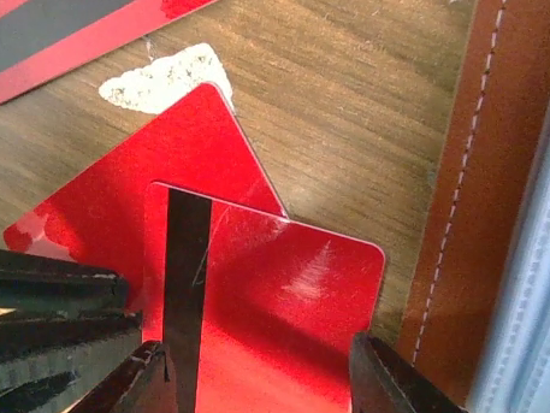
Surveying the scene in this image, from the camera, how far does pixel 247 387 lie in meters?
0.11

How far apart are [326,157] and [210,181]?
2.6cm

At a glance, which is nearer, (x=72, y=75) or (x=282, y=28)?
(x=282, y=28)

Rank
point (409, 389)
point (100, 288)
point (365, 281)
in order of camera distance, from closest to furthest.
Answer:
point (409, 389) → point (365, 281) → point (100, 288)

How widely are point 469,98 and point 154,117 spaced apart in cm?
6.2

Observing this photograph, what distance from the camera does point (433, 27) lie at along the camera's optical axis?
0.245 feet

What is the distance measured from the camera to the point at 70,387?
10.0 cm

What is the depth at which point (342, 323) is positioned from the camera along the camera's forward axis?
0.10 m

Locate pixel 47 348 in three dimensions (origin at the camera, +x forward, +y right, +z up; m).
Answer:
(0.087, -0.043, -0.027)

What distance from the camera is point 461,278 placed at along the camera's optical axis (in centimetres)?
8.2

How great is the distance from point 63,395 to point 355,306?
0.214 ft

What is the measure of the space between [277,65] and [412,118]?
0.086 ft

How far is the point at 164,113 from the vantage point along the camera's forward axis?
10.0 centimetres

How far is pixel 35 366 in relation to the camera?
86 millimetres

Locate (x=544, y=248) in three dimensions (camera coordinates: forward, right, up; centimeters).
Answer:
(6.8, 3.9, -0.6)

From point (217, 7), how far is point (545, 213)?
0.07 m

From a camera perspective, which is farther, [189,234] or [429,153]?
[189,234]

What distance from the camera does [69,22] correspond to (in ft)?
0.33

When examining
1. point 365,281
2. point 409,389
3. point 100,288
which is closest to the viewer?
point 409,389

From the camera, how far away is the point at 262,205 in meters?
0.10

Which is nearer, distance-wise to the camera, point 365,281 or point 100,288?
point 365,281

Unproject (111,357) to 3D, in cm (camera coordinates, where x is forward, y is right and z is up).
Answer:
(10.2, -3.6, -3.3)
